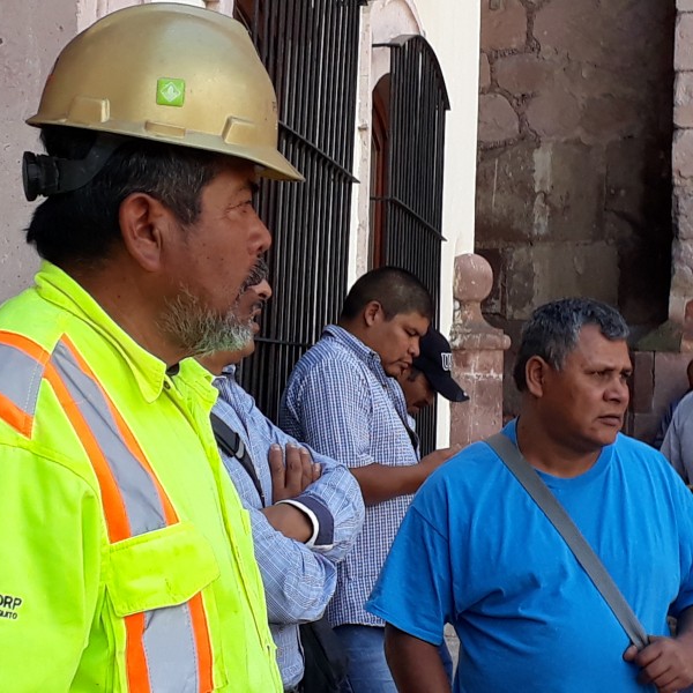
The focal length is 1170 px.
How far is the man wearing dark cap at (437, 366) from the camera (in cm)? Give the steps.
Opposite edges: (431, 326), (457, 403)
Real size ≈ 30.1 cm
Apparent size = sqrt((457 - 431)^2 + (403 - 326)^2) = 81 px
Depth = focal length * real size / apparent size = 1170 * 30.1 / 81 = 434.8 cm
